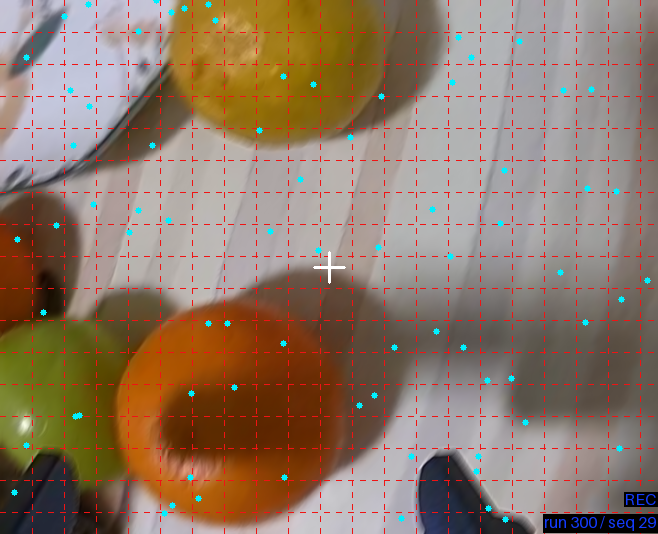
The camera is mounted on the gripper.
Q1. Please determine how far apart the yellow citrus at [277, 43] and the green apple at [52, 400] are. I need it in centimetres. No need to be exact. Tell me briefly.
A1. About 12 cm, straight-line.

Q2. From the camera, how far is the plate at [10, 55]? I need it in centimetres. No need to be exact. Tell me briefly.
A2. Estimated at 23 cm.

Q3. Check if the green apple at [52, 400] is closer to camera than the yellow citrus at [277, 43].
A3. Nope.

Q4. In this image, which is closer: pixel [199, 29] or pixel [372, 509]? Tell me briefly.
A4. Pixel [199, 29].

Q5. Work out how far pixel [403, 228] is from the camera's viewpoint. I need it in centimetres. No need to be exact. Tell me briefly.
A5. It's about 17 cm away.

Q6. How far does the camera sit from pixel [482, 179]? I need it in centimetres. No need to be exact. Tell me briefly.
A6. Looks like 17 cm.

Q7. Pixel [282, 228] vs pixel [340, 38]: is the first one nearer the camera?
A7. Nope.

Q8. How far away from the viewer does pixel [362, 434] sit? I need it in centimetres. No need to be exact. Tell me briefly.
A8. It's roughly 17 cm from the lens.

